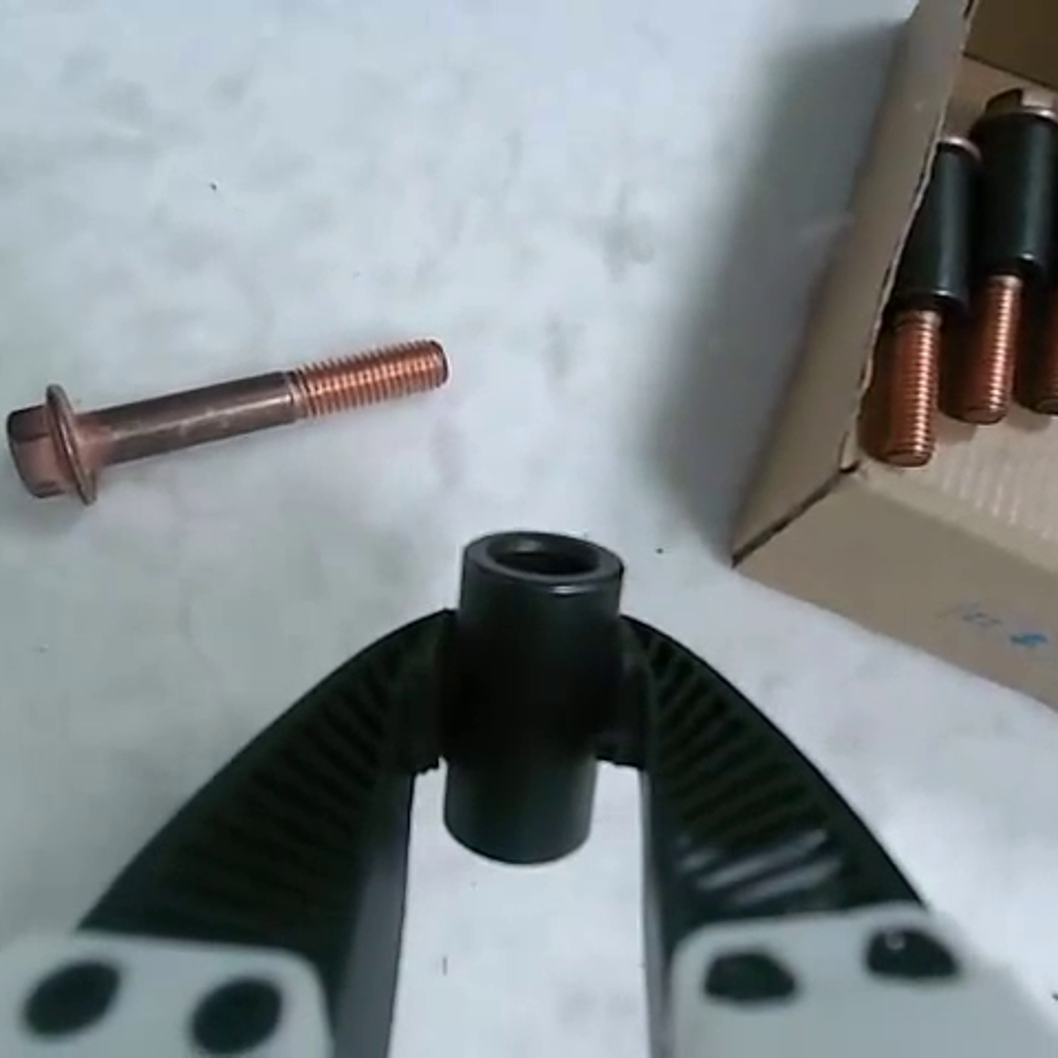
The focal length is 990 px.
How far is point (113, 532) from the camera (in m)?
0.178
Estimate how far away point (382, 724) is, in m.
0.111
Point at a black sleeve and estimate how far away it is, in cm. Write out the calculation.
Pixel: (534, 695)
Edges: (537, 863), (549, 535)
Apparent span = √((549 − 537)² + (863 − 535)²) = 328 px
Actual span ≈ 4.2 cm
Distance = focal length × actual span ÷ apparent span = 990 × 4.2 ÷ 328 = 12.7 cm
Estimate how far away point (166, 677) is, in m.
0.170
